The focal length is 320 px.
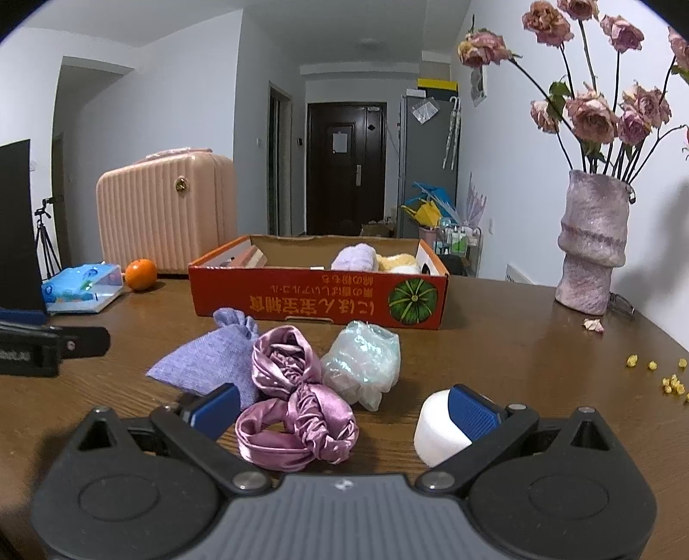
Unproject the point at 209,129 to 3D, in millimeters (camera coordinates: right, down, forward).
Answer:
(-1206, -1608, 2335)

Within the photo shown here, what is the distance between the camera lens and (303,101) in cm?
395.3

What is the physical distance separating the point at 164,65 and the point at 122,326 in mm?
3337

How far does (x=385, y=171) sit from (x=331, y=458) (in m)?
4.678

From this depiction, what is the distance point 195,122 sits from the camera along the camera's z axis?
7.597 feet

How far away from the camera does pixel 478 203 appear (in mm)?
1949

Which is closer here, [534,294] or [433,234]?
[534,294]

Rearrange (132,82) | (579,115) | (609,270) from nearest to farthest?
(579,115) < (609,270) < (132,82)

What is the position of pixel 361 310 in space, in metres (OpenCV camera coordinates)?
(0.018, 0.000, 0.375)

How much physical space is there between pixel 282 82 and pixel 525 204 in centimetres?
341.3

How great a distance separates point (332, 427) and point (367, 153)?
184.87 inches

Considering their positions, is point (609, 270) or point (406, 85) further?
point (406, 85)

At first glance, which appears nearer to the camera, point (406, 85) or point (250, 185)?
point (250, 185)

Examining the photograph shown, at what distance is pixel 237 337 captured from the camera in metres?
0.264

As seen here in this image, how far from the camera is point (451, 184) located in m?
2.691

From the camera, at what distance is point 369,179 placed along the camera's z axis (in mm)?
4399

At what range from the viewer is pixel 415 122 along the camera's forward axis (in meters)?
2.508

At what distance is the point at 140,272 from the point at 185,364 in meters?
0.356

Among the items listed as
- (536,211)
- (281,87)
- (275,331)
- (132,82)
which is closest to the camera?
(275,331)

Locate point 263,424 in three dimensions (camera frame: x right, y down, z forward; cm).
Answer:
(-5.3, 7.2, 19.1)

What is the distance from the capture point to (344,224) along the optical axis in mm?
4725

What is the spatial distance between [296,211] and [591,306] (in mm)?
4233

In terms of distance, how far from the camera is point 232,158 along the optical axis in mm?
2432
